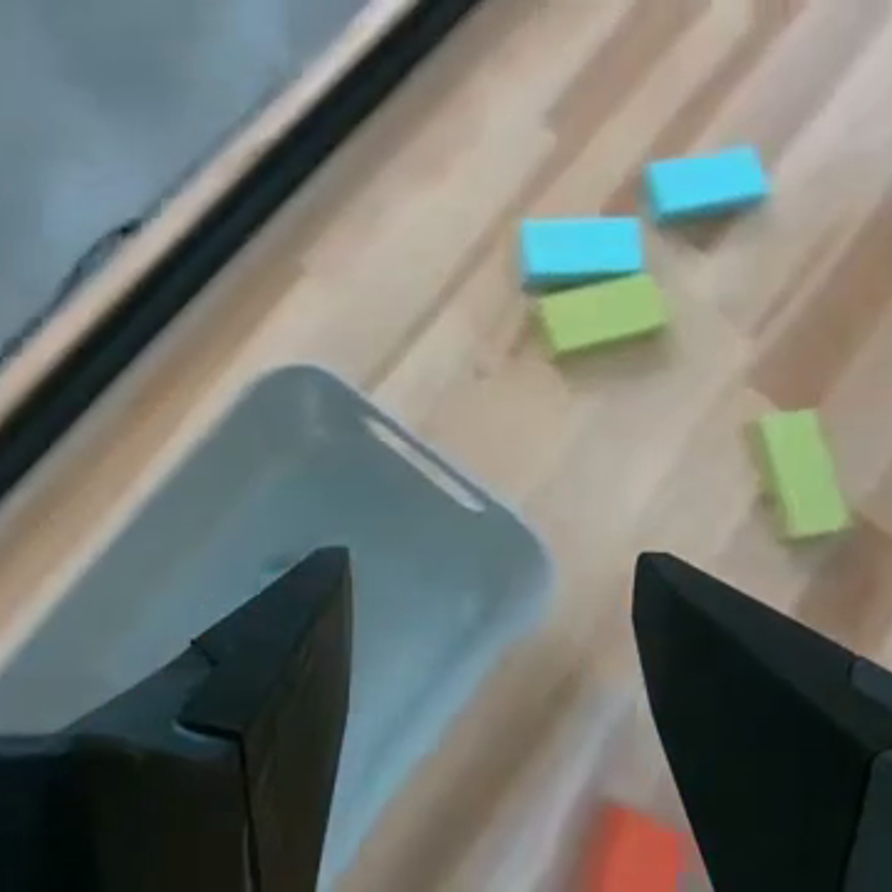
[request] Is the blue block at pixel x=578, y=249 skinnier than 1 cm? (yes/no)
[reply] No.
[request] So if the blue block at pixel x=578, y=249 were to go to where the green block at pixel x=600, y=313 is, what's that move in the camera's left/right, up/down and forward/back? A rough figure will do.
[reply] 1 cm to the right, then 3 cm down, then 1 cm back.
